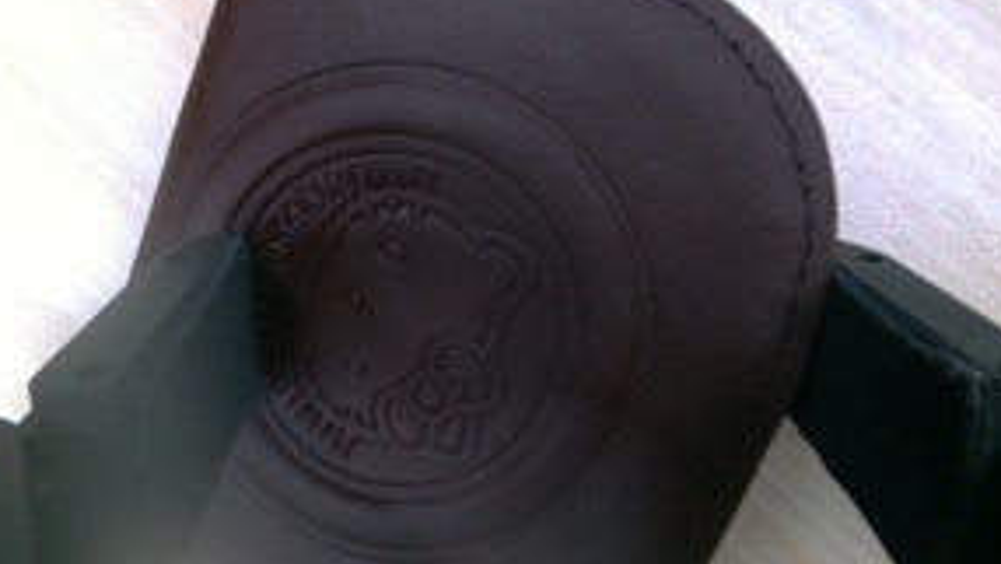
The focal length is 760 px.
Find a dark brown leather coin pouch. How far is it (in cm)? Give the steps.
Position in the image: (502, 138)
Opposite edges: (148, 233), (795, 376)
Span in the image = sqrt((795 - 148)^2 + (376 - 233)^2) = 663 px
Actual span: about 8.0 cm
Distance = focal length * actual span / span in the image = 760 * 8.0 / 663 = 9.2 cm
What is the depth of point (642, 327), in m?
0.088
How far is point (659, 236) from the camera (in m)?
0.086
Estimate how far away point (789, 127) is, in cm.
8.2
